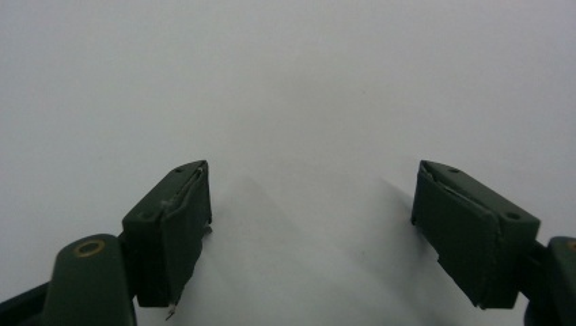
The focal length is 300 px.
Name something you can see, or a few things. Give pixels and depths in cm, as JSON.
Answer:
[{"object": "bare mat", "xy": [285, 87], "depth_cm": 13.7}]

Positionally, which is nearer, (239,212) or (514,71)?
(239,212)

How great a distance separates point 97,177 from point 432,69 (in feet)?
0.512

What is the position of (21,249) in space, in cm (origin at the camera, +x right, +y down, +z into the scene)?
(-9.1, 3.0, 10.1)

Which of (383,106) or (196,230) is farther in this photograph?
(383,106)

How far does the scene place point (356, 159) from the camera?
11.8 cm

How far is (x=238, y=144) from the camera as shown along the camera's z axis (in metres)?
0.121

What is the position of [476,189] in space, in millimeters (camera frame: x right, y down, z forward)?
(45, 6, 69)

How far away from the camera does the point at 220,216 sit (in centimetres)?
10.6

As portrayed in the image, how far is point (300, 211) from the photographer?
10.7 centimetres

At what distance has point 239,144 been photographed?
0.121 metres

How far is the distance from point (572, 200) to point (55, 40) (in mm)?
246

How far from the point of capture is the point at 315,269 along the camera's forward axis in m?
0.097

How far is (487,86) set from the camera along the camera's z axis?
0.138 meters

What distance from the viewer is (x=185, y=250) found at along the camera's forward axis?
72mm

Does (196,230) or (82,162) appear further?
(82,162)

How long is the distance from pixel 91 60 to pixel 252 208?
11.5 cm

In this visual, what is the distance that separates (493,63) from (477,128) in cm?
4.6
